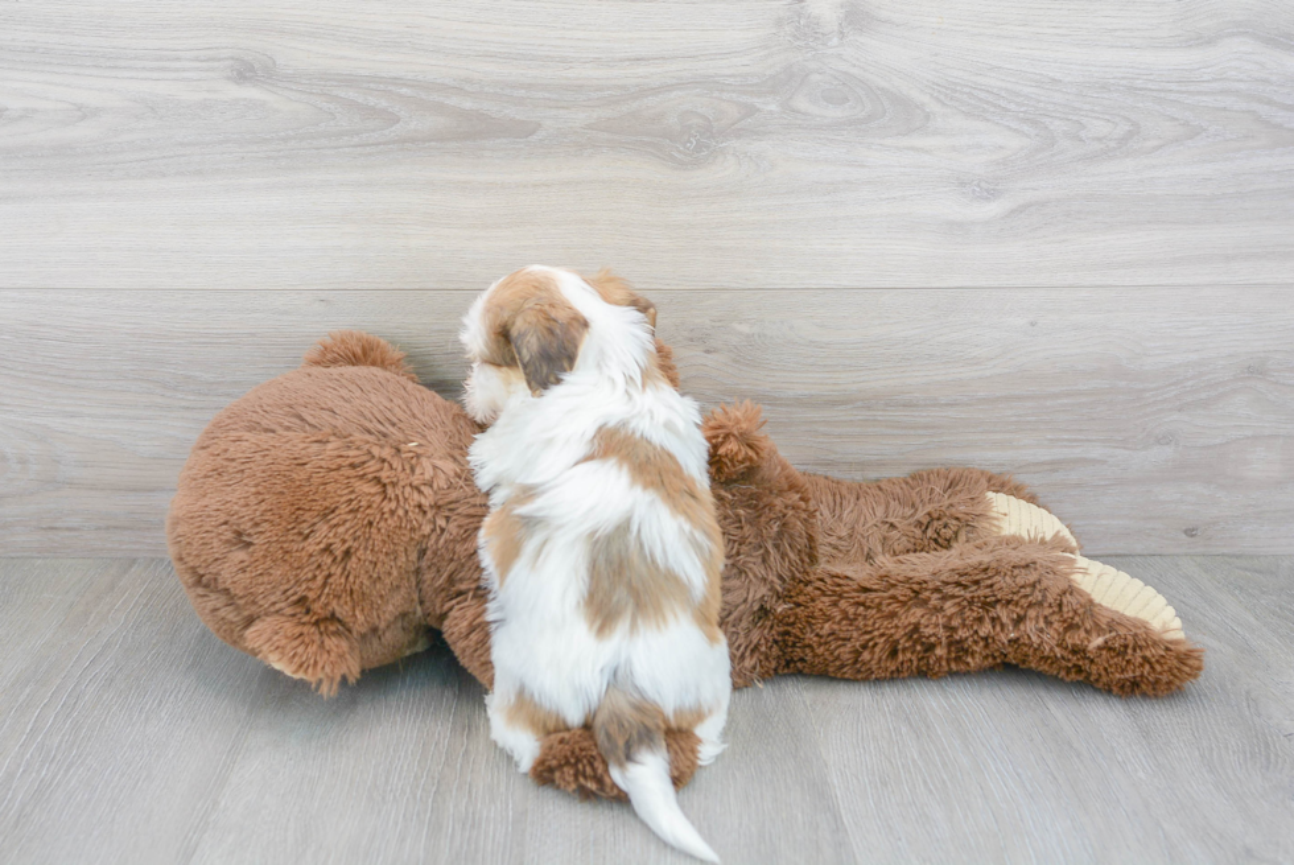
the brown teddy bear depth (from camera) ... 0.795 m
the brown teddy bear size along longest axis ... 0.620 m
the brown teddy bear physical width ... 0.277 m
